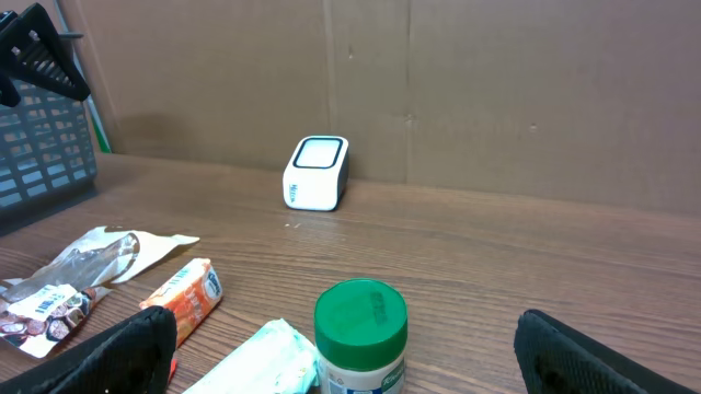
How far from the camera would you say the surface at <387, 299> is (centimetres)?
25.1
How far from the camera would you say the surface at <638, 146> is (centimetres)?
48.5
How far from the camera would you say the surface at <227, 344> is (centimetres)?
32.7
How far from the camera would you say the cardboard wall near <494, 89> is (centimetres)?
52.8
